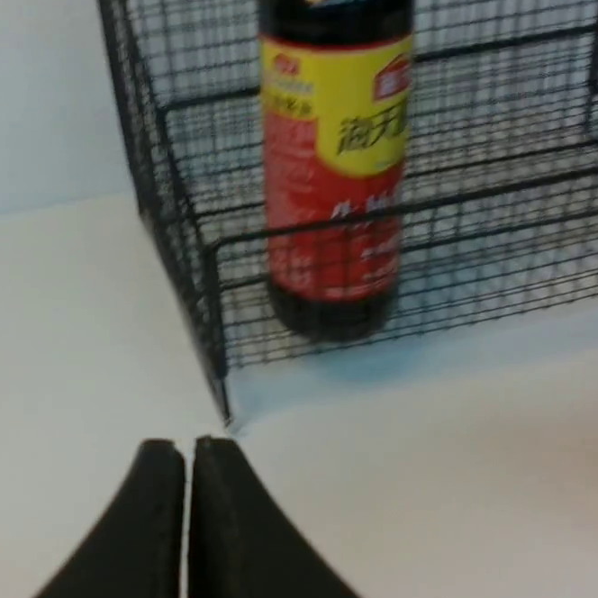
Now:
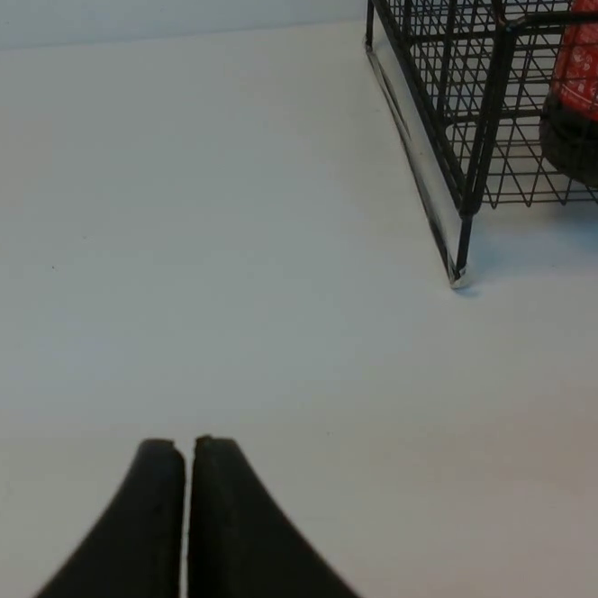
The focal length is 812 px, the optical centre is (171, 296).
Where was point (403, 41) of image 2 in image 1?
[158, 222]
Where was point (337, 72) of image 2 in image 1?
[118, 242]
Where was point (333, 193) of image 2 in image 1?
[121, 362]
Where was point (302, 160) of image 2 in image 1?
[93, 334]
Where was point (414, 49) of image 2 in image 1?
[168, 229]
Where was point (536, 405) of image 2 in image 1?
hidden
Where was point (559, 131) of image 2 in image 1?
[278, 302]
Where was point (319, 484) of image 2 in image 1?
out of view
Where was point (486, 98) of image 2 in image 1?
[208, 297]
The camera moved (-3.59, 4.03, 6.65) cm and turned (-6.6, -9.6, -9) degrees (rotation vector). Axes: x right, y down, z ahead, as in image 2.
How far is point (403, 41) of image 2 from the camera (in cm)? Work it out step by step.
Same point in image 1: (158, 222)
Lens distortion: small
Corrected for the turn = (158, 222) rotated by (6.6, 9.6, 9) degrees = (315, 135)
Disparity in y = 135 - 41 = 94 px
Pixels from centre = 135 - 296 = -161 px
Depth = (focal length * move down - pixels from centre * move ahead) / disparity = (812 * 4.03 - (-161) * 6.65) / 94 = (3272.36 - (-1070.65)) / 94 = 4343.01 / 94 = 46.2 cm
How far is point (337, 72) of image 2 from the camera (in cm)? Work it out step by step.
Same point in image 1: (118, 242)
Lens distortion: small
Corrected for the turn = (118, 242) rotated by (6.6, 9.6, 9) degrees = (271, 150)
Disparity in y = 150 - 72 = 78 px
Pixels from centre = 150 - 296 = -146 px
Depth = (focal length * move down - pixels from centre * move ahead) / disparity = (812 * 4.03 - (-146) * 6.65) / 78 = (3272.36 - (-970.9)) / 78 = 4243.26 / 78 = 54.4 cm
